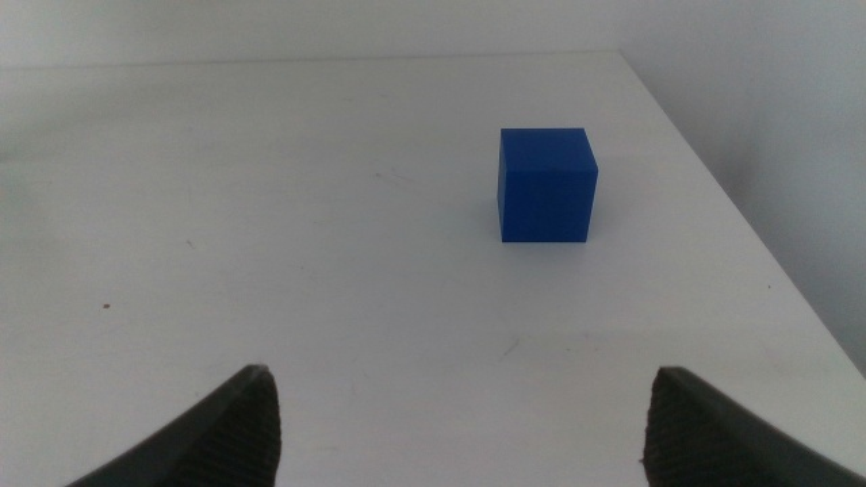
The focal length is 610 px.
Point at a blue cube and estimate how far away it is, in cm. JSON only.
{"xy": [548, 169], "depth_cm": 34.0}
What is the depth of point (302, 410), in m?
0.276
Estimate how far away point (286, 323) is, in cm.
31.9
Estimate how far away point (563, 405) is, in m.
0.276
